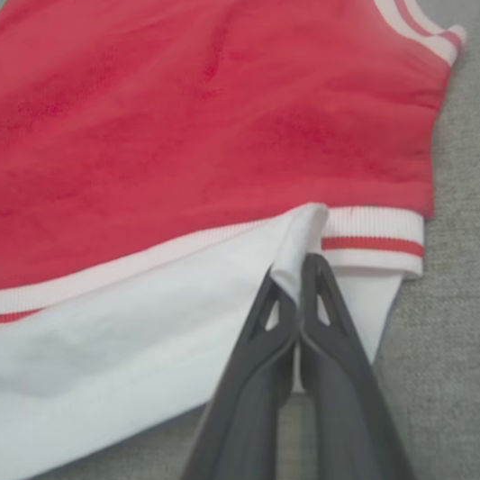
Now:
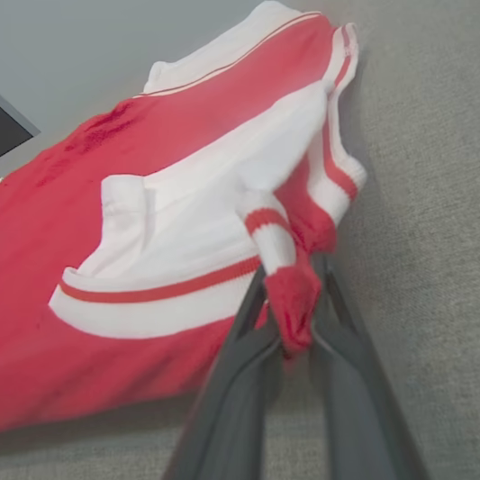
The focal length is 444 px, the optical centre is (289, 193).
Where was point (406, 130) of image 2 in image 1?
[451, 89]
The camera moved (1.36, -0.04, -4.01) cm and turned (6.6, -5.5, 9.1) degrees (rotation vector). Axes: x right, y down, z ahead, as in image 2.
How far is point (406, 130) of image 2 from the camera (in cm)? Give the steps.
Same point in image 1: (451, 89)
Lens distortion: small
Corrected for the turn = (451, 89) rotated by (-6.6, 5.5, -9.1) degrees = (481, 111)
Parallax in x = 481 - 406 = 75 px
Pixels from centre = 481 - 289 = 192 px
Depth = (focal length × move right - pixels from centre × move ahead) / parallax = (444 × 1.36 - 192 × (-4.01)) / 75 = (603.84 - (-769.92)) / 75 = 1373.76 / 75 = 18.3 cm
